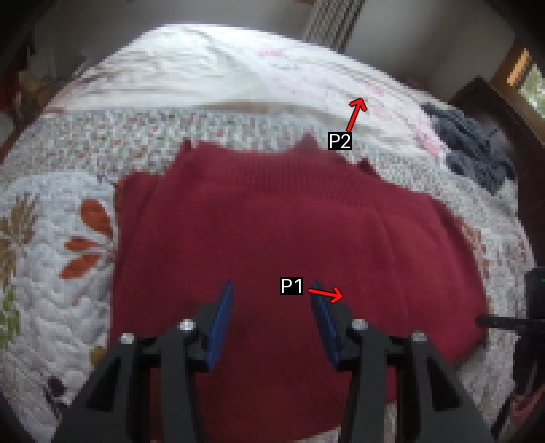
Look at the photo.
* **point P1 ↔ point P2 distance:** 58 centimeters
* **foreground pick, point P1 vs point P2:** point P1
